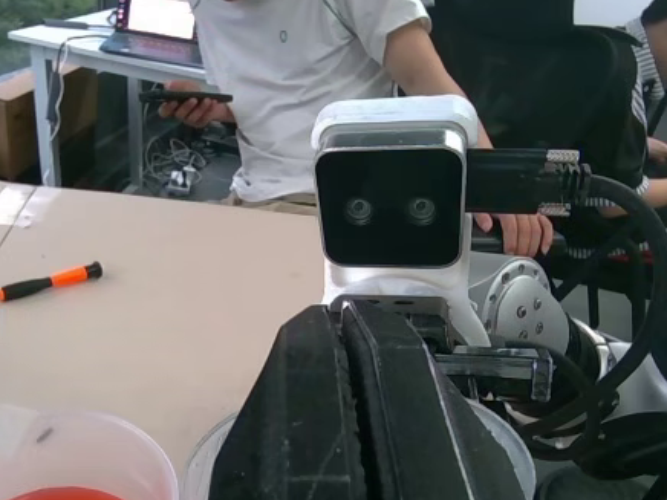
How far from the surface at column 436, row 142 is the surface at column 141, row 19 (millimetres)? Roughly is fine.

1651

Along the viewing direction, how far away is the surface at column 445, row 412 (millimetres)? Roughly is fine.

66

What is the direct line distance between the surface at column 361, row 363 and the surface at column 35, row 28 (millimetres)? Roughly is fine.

1726

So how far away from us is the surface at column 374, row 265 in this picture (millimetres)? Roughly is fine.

178

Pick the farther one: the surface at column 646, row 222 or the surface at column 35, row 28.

surface at column 35, row 28

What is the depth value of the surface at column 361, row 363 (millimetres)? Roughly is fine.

74

